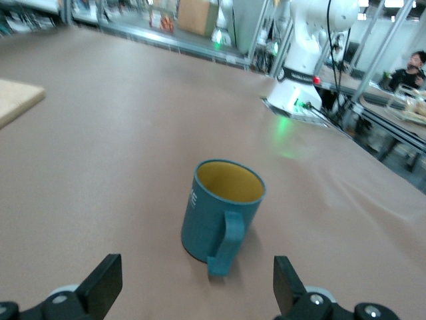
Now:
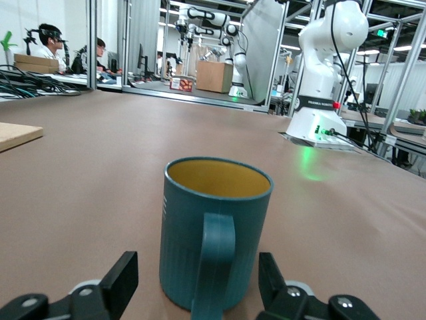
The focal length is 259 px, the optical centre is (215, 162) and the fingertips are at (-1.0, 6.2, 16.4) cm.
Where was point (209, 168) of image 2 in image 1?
[220, 165]
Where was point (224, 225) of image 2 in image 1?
[237, 220]
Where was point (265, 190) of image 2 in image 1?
[261, 195]
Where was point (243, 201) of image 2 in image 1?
[248, 203]
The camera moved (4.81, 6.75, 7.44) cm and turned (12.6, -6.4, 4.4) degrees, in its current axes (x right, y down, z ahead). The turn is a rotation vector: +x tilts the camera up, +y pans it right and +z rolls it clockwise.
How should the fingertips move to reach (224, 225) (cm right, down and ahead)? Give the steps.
Same point in image 1: (237, 220)
Lens distortion: small
Corrected for the turn = (237, 220) rotated by (-12.6, 6.4, -4.4) degrees = (277, 282)
Shift in y = 282 - 225 = 57 px
Pixels from centre = 282 - 162 = 120 px
Depth = (focal length * move down - pixels from centre * move ahead) / shift = (259 * 6.75 - 120 * 7.44) / 57 = (1748.25 - 892.8) / 57 = 855.45 / 57 = 15.0 cm
Right of the camera = (x - centre x) * depth / focal length = (224 - 215) * 15.0 / 259 = 0.5 cm
Down from the camera = (y - centre y) * depth / focal length = (225 - 162) * 15.0 / 259 = 3.6 cm
From the fingertips = (right, down, depth) - fingertips = (0.5, 3.6, 15.0) - (-1.0, 6.2, 16.4) = (1.5, -2.6, -1.4) cm
Between the fingers? no
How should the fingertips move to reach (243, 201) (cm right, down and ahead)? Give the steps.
Same point in image 1: (248, 203)
Lens distortion: small
Corrected for the turn = (248, 203) rotated by (-12.6, 6.4, -4.4) degrees = (287, 262)
Shift in y = 262 - 201 = 61 px
Pixels from centre = 262 - 162 = 100 px
Depth = (focal length * move down - pixels from centre * move ahead) / shift = (259 * 6.75 - 100 * 7.44) / 61 = (1748.25 - 744) / 61 = 1004.25 / 61 = 16.5 cm
Right of the camera = (x - centre x) * depth / focal length = (243 - 215) * 16.5 / 259 = 1.8 cm
Down from the camera = (y - centre y) * depth / focal length = (201 - 162) * 16.5 / 259 = 2.5 cm
From the fingertips = (right, down, depth) - fingertips = (1.8, 2.5, 16.5) - (-1.0, 6.2, 16.4) = (2.8, -3.7, 0.1) cm
Between the fingers? no
